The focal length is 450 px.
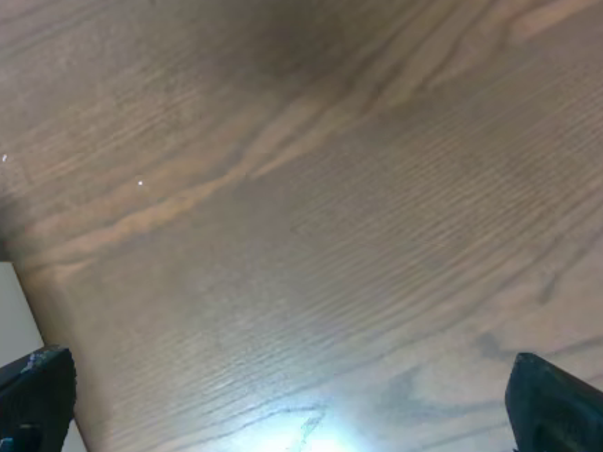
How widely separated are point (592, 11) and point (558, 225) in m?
0.17

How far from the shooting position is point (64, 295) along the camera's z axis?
0.36 m

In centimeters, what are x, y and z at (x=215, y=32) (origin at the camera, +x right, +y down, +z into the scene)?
(-7.1, -16.0, 36.4)

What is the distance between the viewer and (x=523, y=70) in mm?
342

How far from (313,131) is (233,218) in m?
0.09

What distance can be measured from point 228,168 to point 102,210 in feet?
0.36

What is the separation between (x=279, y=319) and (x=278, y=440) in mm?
90

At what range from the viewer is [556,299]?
1.078ft

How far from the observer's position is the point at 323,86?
0.35 metres

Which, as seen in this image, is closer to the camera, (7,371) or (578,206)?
(7,371)

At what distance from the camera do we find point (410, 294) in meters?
0.34

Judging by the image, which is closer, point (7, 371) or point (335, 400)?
point (7, 371)

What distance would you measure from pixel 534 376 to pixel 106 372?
1.119 feet

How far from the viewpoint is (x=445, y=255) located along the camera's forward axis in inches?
13.25

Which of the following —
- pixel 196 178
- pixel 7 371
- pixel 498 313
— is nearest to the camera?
pixel 7 371

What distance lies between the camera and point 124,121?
0.36 m

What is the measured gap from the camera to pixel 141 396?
1.134 ft

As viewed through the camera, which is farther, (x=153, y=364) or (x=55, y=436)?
(x=153, y=364)

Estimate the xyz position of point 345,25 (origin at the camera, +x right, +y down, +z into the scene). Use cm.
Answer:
(3.5, -16.0, 35.6)

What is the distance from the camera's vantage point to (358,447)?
13.03 inches

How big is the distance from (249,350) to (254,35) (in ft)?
0.83

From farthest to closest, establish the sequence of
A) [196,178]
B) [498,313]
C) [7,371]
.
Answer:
[196,178] > [498,313] > [7,371]

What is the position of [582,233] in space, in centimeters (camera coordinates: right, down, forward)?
(20.4, 0.5, 33.0)
